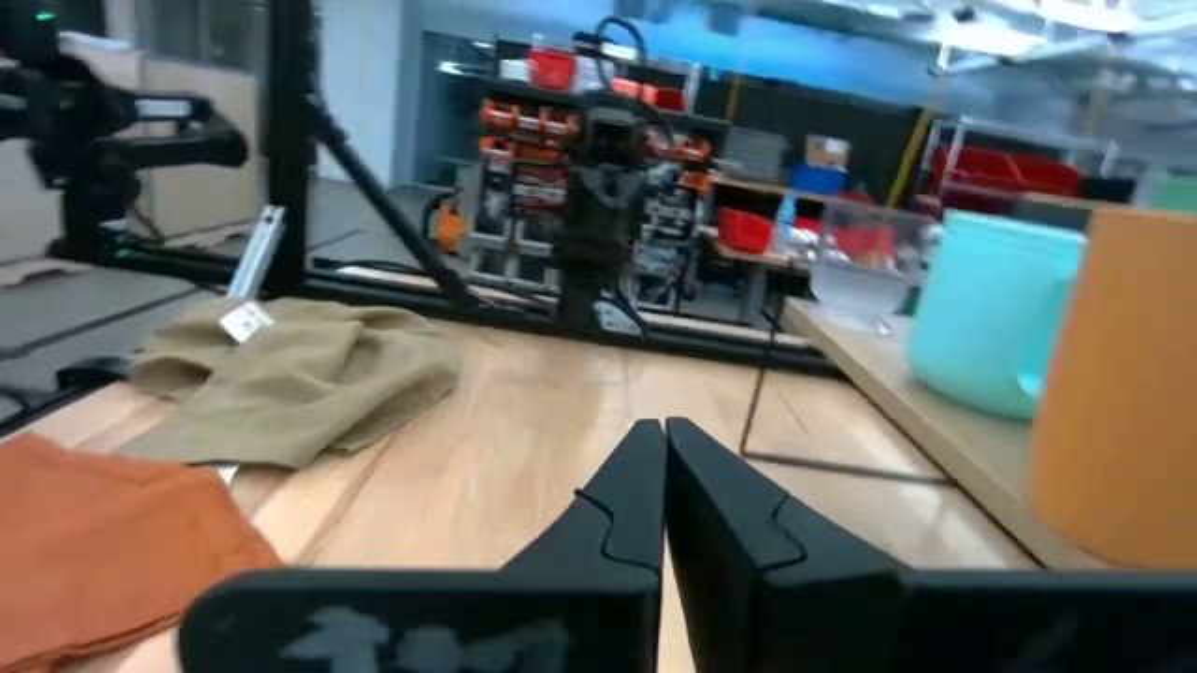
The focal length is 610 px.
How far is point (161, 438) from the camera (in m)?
0.412
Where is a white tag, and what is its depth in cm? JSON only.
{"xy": [247, 318], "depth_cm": 57.5}
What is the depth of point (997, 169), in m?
4.276
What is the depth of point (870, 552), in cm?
6.1
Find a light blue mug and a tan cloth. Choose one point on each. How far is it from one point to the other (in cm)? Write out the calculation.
Light blue mug: at (995, 298), depth ≈ 27.8 cm
Tan cloth: at (296, 393), depth ≈ 47.0 cm
Gap across the image ≈ 42.6 cm
Depth gap = 47.0 - 27.8 = 19.2 cm
Distance = sqrt(gap across the image^2 + depth gap^2) = sqrt(42.6^2 + 19.2^2) = 46.7 cm
